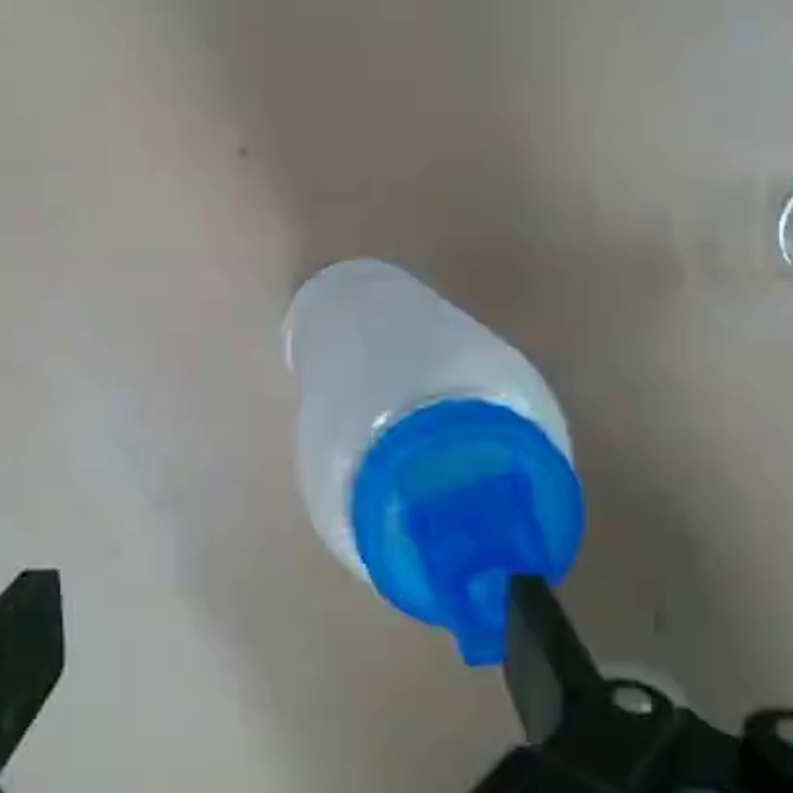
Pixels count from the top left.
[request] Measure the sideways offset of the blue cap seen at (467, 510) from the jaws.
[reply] About 0.040 m to the right.
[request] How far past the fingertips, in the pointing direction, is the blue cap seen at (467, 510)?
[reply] Approx. 0.022 m.
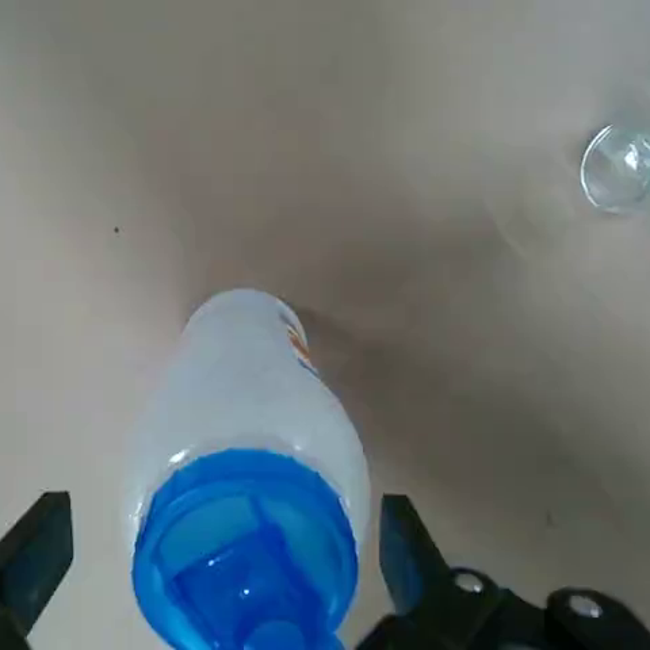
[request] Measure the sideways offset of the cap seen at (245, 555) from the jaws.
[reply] About 0.007 m to the right.
